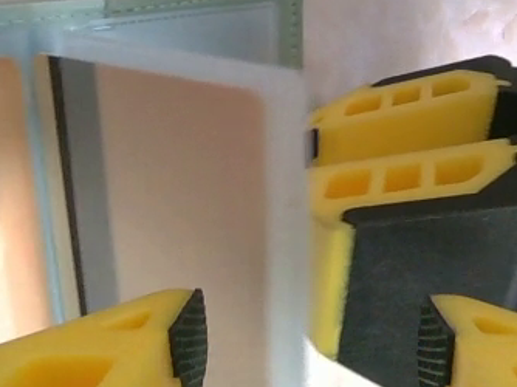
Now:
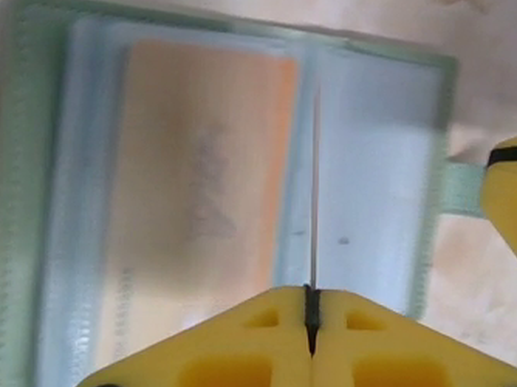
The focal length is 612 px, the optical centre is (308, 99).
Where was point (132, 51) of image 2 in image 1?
out of view
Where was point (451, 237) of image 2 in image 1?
hidden
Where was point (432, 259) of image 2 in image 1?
hidden
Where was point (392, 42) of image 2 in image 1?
out of view
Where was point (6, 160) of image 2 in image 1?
out of view
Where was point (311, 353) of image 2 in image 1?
on the gripper
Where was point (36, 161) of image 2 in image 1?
out of view
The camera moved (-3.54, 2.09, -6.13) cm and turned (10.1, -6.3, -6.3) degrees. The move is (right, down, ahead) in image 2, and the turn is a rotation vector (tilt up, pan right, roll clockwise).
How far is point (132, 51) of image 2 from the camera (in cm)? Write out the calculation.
Match in image 1: out of view, so can't triangulate
Estimated depth ≈ 15.2 cm
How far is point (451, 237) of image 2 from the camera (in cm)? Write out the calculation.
Match in image 1: hidden, so can't triangulate
Estimated depth ≈ 25.5 cm
